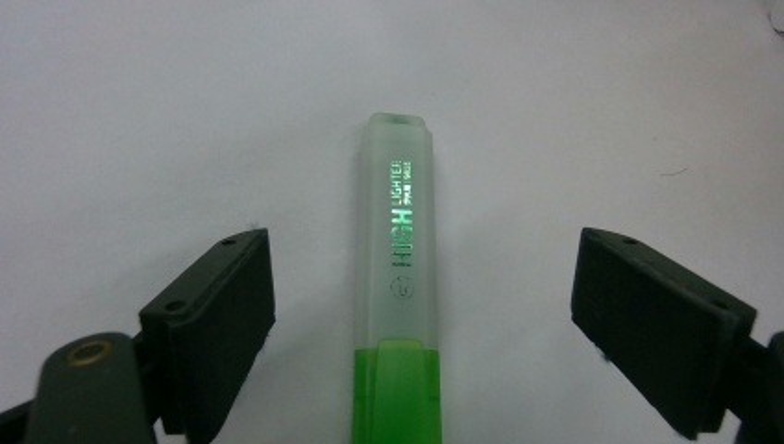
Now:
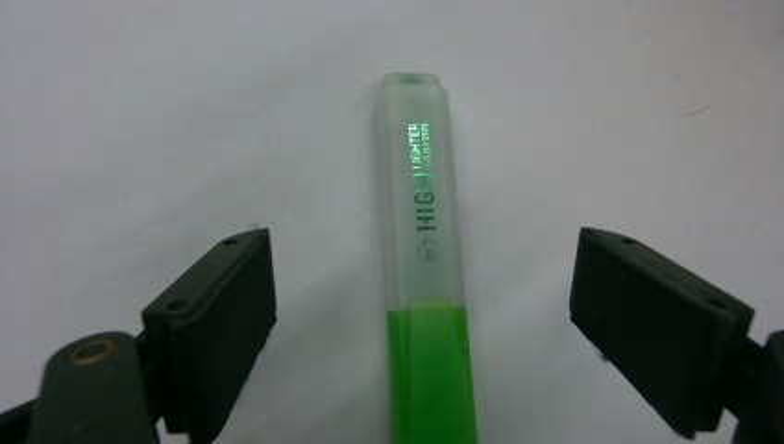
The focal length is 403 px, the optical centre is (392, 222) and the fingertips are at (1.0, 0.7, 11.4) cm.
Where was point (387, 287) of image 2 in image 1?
[356, 324]
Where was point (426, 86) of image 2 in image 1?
[411, 126]
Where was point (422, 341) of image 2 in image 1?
[388, 384]
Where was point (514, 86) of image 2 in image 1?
[499, 136]
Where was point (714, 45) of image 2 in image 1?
[689, 113]
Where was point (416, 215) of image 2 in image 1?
[393, 251]
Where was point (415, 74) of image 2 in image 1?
[401, 116]
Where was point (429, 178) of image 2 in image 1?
[409, 215]
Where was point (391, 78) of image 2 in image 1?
[377, 117]
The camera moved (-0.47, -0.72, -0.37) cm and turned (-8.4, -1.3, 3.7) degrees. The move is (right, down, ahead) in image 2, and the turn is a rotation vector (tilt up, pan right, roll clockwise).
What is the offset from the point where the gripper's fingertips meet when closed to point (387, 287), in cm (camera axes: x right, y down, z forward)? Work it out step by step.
Match in image 1: (356, 324)
Lens distortion: small
Corrected for the turn = (356, 324) rotated by (8.4, 1.3, -3.7) degrees = (371, 265)
Parallax in y = 265 − 287 = -22 px
Pixels from centre = 265 − 222 = 43 px
Depth = (focal length × move down − pixels from centre × move ahead) ÷ parallax = (403 × (-0.72) − 43 × (-0.37)) ÷ (-22) = (-290.16 − (-15.91)) ÷ (-22) = -274.25 ÷ (-22) = 12.5 cm
Right of the camera = (x − centre x) × depth ÷ focal length = (387 − 392) × 12.5 ÷ 403 = -0.2 cm
Down from the camera = (y − centre y) × depth ÷ focal length = (287 − 222) × 12.5 ÷ 403 = 2.0 cm
From the fingertips = (right, down, depth) − fingertips = (-0.2, 2.0, 12.5) − (1.0, 0.7, 11.4) = (-1.2, 1.3, 1.1) cm
If I closed now, would that point be between the fingertips? maybe
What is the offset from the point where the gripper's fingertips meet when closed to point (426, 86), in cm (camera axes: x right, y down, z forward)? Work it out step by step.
Match in image 1: (411, 126)
Lens distortion: small
Corrected for the turn = (411, 126) rotated by (8.4, 1.3, -3.7) degrees = (413, 59)
Parallax in y = 59 − 86 = -27 px
Pixels from centre = 59 − 222 = -163 px
Depth = (focal length × move down − pixels from centre × move ahead) ÷ parallax = (403 × (-0.72) − (-163) × (-0.37)) ÷ (-27) = (-290.16 − 60.31) ÷ (-27) = -350.47 ÷ (-27) = 13.0 cm
Right of the camera = (x − centre x) × depth ÷ focal length = (426 − 392) × 13.0 ÷ 403 = 1.1 cm
Down from the camera = (y − centre y) × depth ÷ focal length = (86 − 222) × 13.0 ÷ 403 = -4.4 cm
From the fingertips = (right, down, depth) − fingertips = (1.1, -4.4, 13.0) − (1.0, 0.7, 11.4) = (0.1, -5.1, 1.6) cm
If I closed now, would that point be between the fingertips? no
